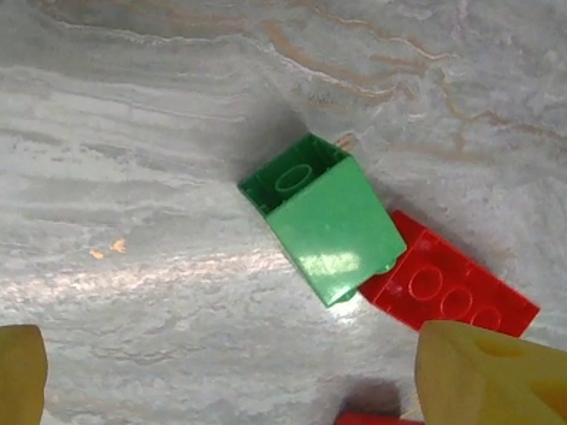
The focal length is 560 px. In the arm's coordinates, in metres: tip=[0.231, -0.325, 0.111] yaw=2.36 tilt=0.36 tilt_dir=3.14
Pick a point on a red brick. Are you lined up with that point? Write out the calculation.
Red brick: at (448, 288)
Where the gripper would land: (152, 198)
Offset right in the image ≈ 0.100 m
Offset up in the image ≈ -0.034 m
Image right, in the arm's axes = (cos(yaw), sin(yaw)) = (cos(2.36), sin(2.36)) = (-0.710, 0.704)
Image up, in the arm's axes = (-sin(yaw), cos(yaw)) = (-0.704, -0.710)
Move = offset right × image right + offset up × image up = 0.100 × (-0.710, 0.704) + (-0.034) × (-0.704, -0.710) = (-0.047, 0.095) m
Goal = tip + move = (0.231, -0.325) + (-0.047, 0.095) = (0.184, -0.230) m
Distance to move = √((-0.047)² + 0.095²) = 0.106 m
Lined up (within 0.02 m)? 0.106 ≥ 0.02, so no
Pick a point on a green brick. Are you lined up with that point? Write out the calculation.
Green brick: at (326, 216)
Where the gripper would land: (152, 198)
Offset right in the image ≈ 0.048 m
Offset up in the image ≈ 0.000 m
Image right, in the arm's axes = (cos(yaw), sin(yaw)) = (cos(2.36), sin(2.36)) = (-0.710, 0.704)
Image up, in the arm's axes = (-sin(yaw), cos(yaw)) = (-0.704, -0.710)
Move = offset right × image right + offset up × image up = 0.048 × (-0.710, 0.704) + 0.000 × (-0.704, -0.710) = (-0.034, 0.034) m
Goal = tip + move = (0.231, -0.325) + (-0.034, 0.034) = (0.197, -0.291) m
Distance to move = √((-0.034)² + 0.034²) = 0.048 m
Lined up (within 0.02 m)? 0.048 ≥ 0.02, so no
